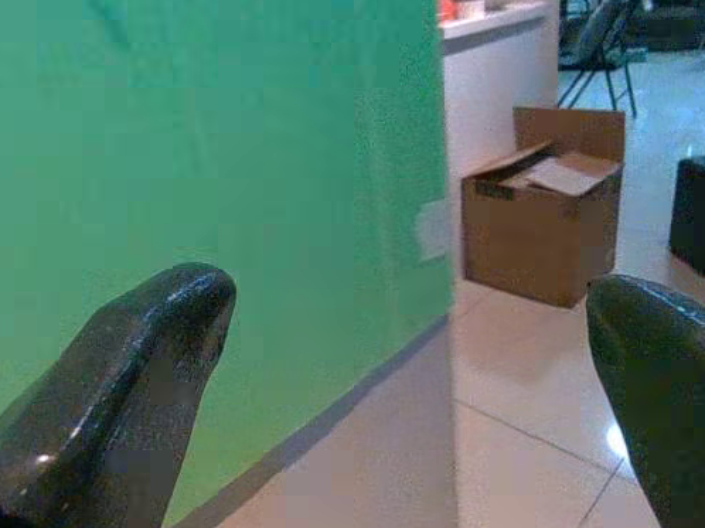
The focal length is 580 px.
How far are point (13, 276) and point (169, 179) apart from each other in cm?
7.6

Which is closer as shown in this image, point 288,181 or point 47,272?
point 47,272

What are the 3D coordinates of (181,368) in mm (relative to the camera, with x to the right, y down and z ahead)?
(-24, 15, 83)

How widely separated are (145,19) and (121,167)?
63 mm

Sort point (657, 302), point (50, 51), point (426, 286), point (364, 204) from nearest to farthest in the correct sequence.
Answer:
point (657, 302)
point (50, 51)
point (364, 204)
point (426, 286)

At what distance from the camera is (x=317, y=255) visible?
0.35m

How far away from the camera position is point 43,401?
2.53 inches

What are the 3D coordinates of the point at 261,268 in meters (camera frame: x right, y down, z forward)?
(-0.050, 0.003, 0.317)

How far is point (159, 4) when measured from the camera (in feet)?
0.80

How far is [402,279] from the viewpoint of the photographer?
414 millimetres

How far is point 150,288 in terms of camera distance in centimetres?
8.5

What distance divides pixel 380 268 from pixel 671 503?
0.32 meters

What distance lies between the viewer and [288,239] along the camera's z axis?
327 millimetres

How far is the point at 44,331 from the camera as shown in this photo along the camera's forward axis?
0.24m

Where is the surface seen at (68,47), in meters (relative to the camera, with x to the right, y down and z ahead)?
(-0.110, -0.084, 0.222)

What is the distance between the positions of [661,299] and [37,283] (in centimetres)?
23.0

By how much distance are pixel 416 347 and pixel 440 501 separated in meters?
0.19

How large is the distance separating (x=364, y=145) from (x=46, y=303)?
198 mm

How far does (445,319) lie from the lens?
18.72 inches

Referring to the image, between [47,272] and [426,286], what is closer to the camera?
[47,272]

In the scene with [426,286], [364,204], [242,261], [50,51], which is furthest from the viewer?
[426,286]

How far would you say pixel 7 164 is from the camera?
8.54 inches

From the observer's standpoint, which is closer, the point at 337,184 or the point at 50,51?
the point at 50,51
